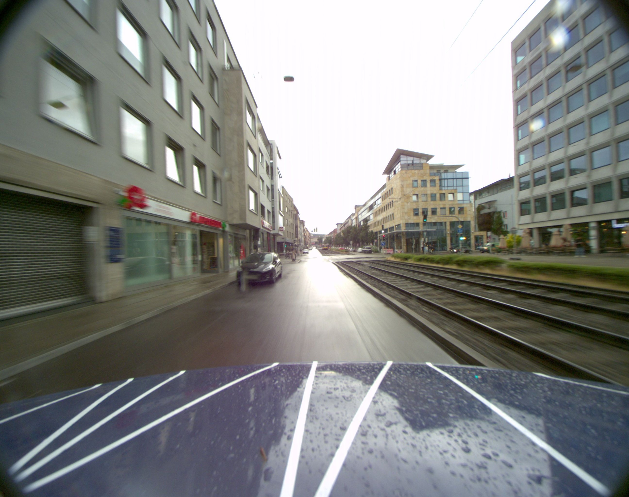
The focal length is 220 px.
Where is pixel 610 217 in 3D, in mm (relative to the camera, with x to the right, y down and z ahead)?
(27090, -3077, 20297)

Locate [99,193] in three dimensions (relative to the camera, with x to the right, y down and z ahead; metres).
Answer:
(-6.22, -1.64, 6.35)

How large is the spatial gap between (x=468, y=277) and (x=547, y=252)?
25.6 metres

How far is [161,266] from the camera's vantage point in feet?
29.5

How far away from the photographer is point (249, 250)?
805 inches

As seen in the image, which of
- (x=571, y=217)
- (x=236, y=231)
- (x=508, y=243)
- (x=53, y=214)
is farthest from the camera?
(x=508, y=243)

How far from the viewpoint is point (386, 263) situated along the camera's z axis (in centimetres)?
2250

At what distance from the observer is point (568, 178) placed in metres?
23.5

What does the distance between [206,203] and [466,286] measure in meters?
13.4

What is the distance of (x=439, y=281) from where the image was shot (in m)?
10.4

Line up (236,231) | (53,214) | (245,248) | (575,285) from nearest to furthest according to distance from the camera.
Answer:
(53,214), (575,285), (236,231), (245,248)

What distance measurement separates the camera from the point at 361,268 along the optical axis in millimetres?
18868

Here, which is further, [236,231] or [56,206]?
[236,231]

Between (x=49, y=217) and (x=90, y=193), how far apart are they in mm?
1318

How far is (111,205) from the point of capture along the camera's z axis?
670 centimetres

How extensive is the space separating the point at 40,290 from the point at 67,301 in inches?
55.2

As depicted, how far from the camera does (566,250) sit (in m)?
20.6

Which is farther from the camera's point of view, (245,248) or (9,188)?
(245,248)

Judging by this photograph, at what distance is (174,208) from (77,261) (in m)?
4.06

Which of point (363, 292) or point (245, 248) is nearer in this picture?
point (363, 292)

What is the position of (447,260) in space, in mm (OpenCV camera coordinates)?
(8664, 617, 14507)

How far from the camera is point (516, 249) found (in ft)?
86.2

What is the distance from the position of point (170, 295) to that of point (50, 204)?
3964mm
